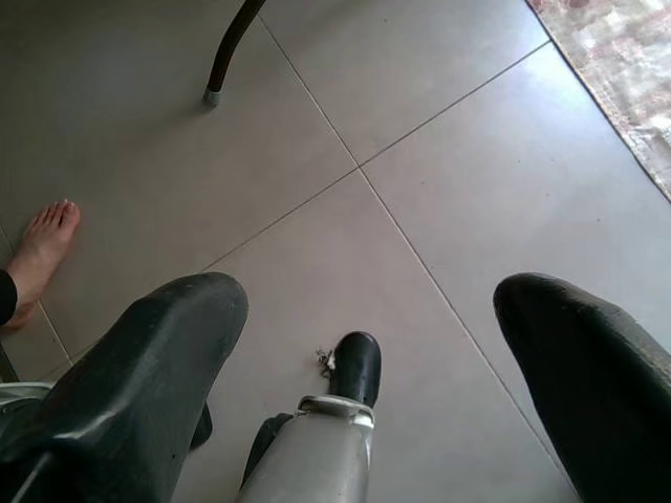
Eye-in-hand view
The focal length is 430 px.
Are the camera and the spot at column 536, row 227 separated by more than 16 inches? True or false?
true
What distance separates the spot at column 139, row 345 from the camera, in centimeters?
~6.3 centimeters
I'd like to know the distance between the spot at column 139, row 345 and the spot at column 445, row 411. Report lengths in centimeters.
~63.8 centimeters
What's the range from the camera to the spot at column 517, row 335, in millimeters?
~95 millimeters
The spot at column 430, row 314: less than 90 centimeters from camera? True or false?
true
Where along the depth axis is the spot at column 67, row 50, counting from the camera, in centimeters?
~83.6 centimeters
